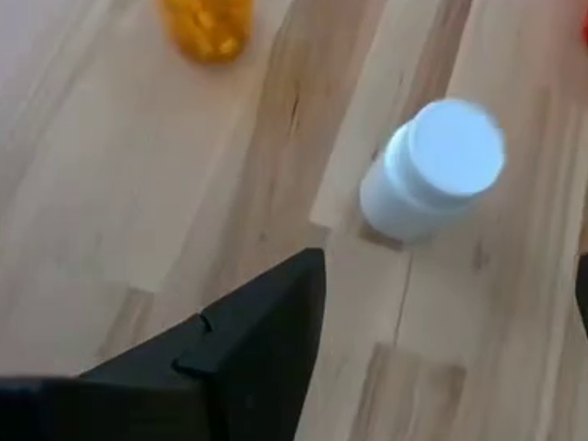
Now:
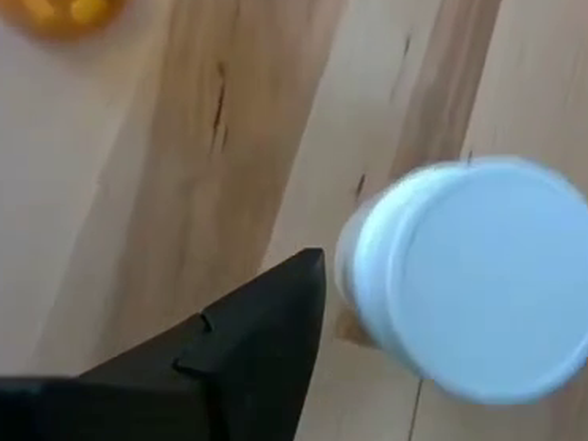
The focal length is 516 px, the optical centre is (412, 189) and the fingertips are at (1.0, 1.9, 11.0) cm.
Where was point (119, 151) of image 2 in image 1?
[238, 128]
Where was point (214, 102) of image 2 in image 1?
[292, 103]
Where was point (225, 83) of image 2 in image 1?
[299, 93]
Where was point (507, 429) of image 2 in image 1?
[460, 311]
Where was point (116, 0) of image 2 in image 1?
[242, 45]
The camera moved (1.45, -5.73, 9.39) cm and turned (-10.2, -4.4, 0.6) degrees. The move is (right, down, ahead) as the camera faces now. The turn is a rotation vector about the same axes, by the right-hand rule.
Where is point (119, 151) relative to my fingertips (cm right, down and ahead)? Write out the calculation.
Same point in image 1: (238, 128)
Lens distortion: small
Corrected for the turn = (238, 128) rotated by (10.2, 4.4, -0.6) degrees = (275, 36)
Parallax in x = 275 - 119 = 156 px
Pixels from centre = 275 - 412 = -137 px
Depth = (focal length * move right - pixels from centre * move ahead) / parallax = (516 * 1.45 - (-137) * 9.39) / 156 = (748.2 - (-1286.43)) / 156 = 2034.63 / 156 = 13.0 cm
Right of the camera = (x - centre x) * depth / focal length = (119 - 412) * 13.0 / 516 = -7.4 cm
Down from the camera = (y - centre y) * depth / focal length = (151 - 189) * 13.0 / 516 = -1.0 cm
Offset = (right, down, depth) - fingertips = (-7.4, -1.0, 13.0) - (1.0, 1.9, 11.0) = (-8.4, -2.9, 2.0) cm
Between the fingers? no
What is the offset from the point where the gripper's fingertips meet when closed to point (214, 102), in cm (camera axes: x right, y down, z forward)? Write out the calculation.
Same point in image 1: (292, 103)
Lens distortion: small
Corrected for the turn = (292, 103) rotated by (10.2, 4.4, -0.6) degrees = (327, 8)
Parallax in x = 327 - 214 = 113 px
Pixels from centre = 327 - 412 = -85 px
Depth = (focal length * move right - pixels from centre * move ahead) / parallax = (516 * 1.45 - (-85) * 9.39) / 113 = (748.2 - (-798.15)) / 113 = 1546.35 / 113 = 13.7 cm
Right of the camera = (x - centre x) * depth / focal length = (214 - 412) * 13.7 / 516 = -5.3 cm
Down from the camera = (y - centre y) * depth / focal length = (102 - 189) * 13.7 / 516 = -2.3 cm
Offset = (right, down, depth) - fingertips = (-5.3, -2.3, 13.7) - (1.0, 1.9, 11.0) = (-6.3, -4.2, 2.7) cm
Between the fingers? no
